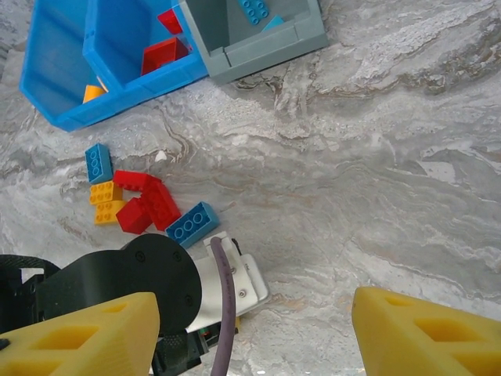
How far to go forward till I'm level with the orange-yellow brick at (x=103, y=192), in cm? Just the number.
34.9
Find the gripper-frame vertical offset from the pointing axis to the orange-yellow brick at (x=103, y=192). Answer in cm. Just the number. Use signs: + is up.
-13.2
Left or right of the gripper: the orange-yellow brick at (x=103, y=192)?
left
